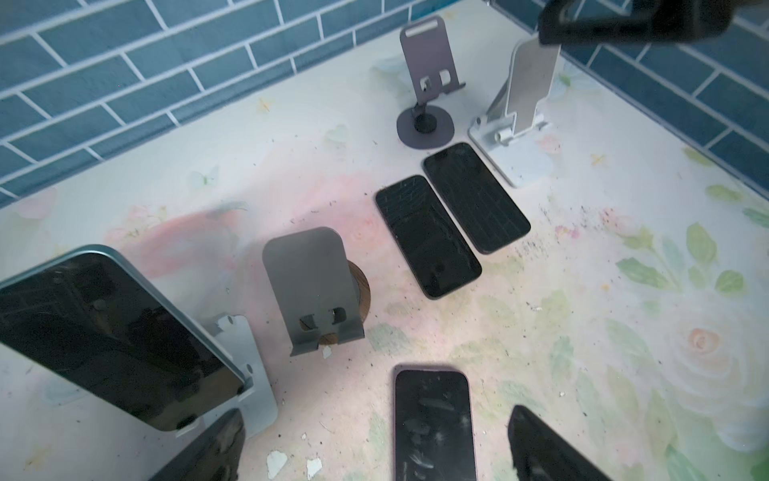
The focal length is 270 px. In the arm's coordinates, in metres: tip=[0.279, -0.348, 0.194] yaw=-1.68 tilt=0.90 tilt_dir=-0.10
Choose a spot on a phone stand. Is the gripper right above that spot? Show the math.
Phone stand: pixel (503, 132)
Going straight down, the gripper lands at: (378, 398)
Error right in the image ≈ 0.155 m
Error up in the image ≈ 0.275 m
Image right, in the arm's axes = (cos(yaw), sin(yaw)) = (cos(-1.68), sin(-1.68)) = (-0.109, -0.994)
Image up, in the arm's axes = (-sin(yaw), cos(yaw)) = (0.994, -0.109)
Move = error right * image right + error up * image up = 0.155 * (-0.109, -0.994) + 0.275 * (0.994, -0.109) = (0.256, -0.184) m
Target = tip + move = (0.279, -0.348) + (0.256, -0.184) = (0.535, -0.532) m
Length of the move = sqrt(0.256^2 + (-0.184)^2) = 0.315 m
Lined up (within 0.02 m)? 0.315 >= 0.02, so no
